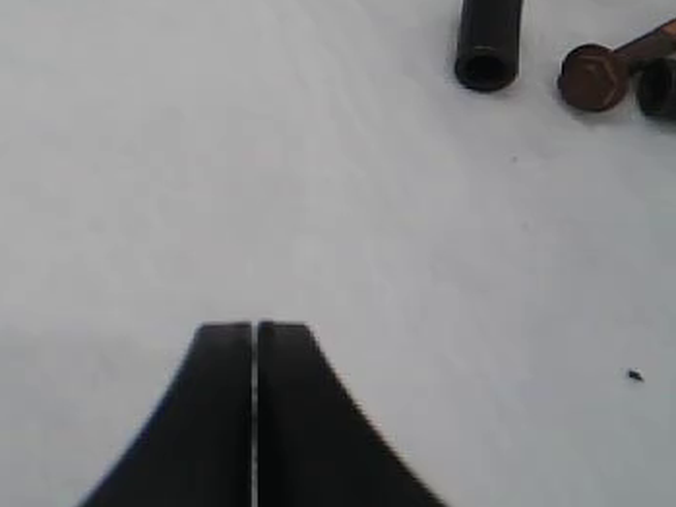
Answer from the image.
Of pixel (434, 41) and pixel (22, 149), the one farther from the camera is pixel (434, 41).
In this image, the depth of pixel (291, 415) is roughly 94 mm.
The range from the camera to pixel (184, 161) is 237 mm.
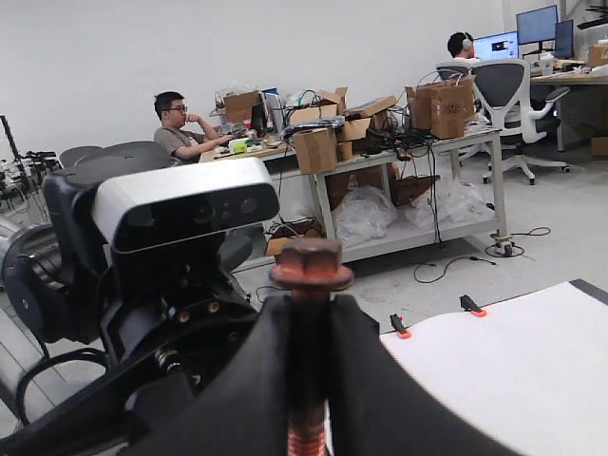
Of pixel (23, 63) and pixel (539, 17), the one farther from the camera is pixel (539, 17).
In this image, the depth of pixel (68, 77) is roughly 3698 mm.
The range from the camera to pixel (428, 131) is 2497 mm.
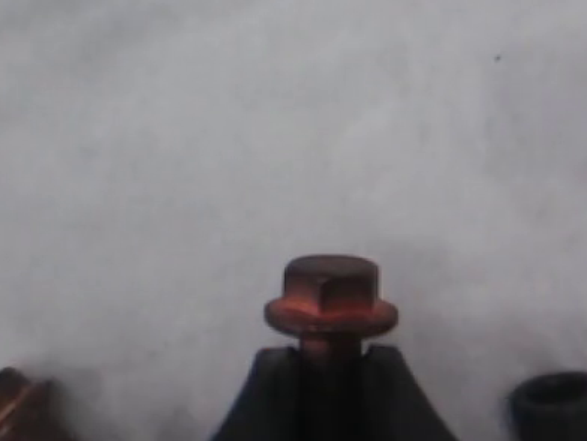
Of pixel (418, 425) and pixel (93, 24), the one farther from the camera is pixel (93, 24).
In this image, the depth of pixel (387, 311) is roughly 105 mm.
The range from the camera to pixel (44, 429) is 143 mm.
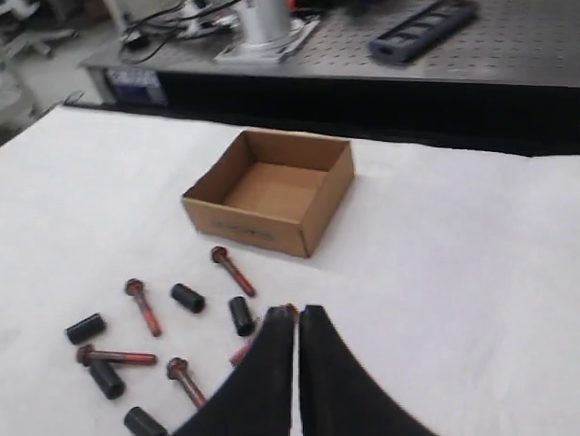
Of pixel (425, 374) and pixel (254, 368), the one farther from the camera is pixel (425, 374).
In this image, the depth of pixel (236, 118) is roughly 707 mm.
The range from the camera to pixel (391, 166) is 520 mm.
